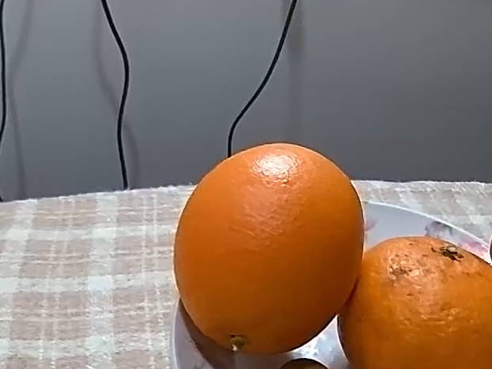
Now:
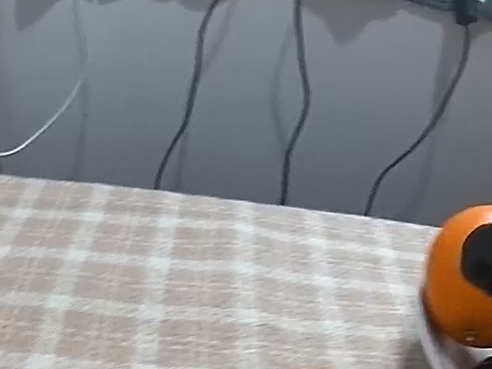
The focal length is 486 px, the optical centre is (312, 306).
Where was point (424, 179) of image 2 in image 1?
[294, 122]
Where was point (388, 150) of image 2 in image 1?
[241, 100]
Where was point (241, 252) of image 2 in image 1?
[8, 265]
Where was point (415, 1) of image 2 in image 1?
out of view
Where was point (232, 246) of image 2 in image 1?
[0, 260]
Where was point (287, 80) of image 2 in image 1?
[108, 46]
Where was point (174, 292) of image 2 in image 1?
out of view
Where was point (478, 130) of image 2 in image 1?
[347, 59]
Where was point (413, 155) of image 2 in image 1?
[273, 100]
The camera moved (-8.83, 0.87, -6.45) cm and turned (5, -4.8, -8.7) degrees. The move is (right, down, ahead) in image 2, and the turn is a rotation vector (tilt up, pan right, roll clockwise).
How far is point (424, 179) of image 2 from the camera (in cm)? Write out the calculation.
In image 1: (294, 122)
Lens distortion: too large to triangulate
Depth ≈ 55.7 cm
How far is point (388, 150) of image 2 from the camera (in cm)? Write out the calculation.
In image 1: (241, 100)
Lens distortion: too large to triangulate
Depth ≈ 52.3 cm
